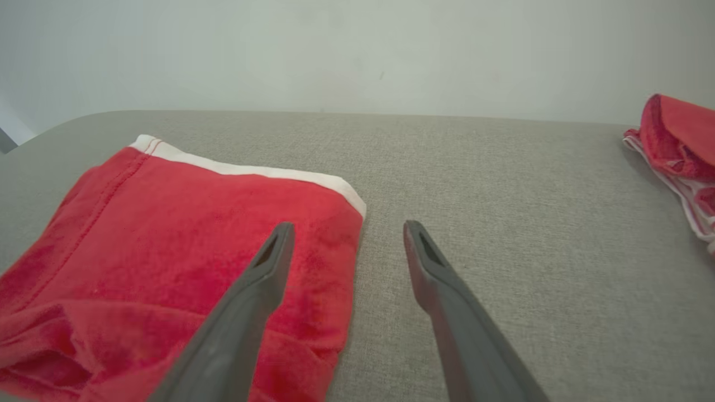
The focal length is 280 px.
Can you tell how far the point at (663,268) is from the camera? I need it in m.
0.159 m.
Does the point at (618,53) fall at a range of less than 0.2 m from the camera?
no
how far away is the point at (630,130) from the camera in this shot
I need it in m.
The depth is 0.264 m.
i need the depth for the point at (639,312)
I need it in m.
That's 0.144 m.
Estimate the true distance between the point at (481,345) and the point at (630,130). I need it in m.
My estimate is 0.339 m.
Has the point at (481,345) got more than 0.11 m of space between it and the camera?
no
